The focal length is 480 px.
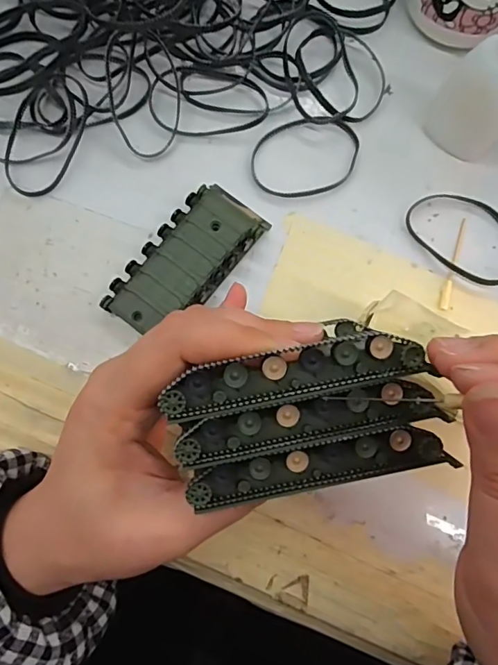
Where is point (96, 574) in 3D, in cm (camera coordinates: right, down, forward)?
(-5.6, 8.8, 17.6)

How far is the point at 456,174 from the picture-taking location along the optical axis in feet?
0.97

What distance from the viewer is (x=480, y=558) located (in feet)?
0.43

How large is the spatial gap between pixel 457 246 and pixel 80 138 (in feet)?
0.76

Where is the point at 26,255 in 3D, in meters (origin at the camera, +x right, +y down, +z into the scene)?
(-0.127, -0.044, 0.274)

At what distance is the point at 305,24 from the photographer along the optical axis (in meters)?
0.30

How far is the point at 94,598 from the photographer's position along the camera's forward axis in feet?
0.75

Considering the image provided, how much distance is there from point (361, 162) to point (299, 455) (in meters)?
0.20

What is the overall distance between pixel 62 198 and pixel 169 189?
6.3 cm

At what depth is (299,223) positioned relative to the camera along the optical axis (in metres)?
0.28

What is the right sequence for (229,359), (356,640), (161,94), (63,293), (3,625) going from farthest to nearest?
(161,94)
(63,293)
(356,640)
(3,625)
(229,359)

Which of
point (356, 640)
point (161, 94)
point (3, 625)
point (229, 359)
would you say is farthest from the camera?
point (161, 94)

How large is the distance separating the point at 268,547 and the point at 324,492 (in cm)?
4.0

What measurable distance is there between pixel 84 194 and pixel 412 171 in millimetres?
197

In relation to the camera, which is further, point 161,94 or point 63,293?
point 161,94

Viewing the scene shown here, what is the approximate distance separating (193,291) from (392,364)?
12.6 cm

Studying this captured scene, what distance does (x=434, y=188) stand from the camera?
0.29 m

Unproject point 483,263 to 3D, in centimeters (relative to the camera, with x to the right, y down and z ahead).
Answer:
(13.6, -4.0, 28.1)

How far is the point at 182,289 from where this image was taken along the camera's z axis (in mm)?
260

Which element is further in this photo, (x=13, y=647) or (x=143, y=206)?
(x=143, y=206)

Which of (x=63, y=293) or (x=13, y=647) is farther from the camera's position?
(x=63, y=293)

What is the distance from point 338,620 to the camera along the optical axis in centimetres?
23.8

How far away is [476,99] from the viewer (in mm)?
255
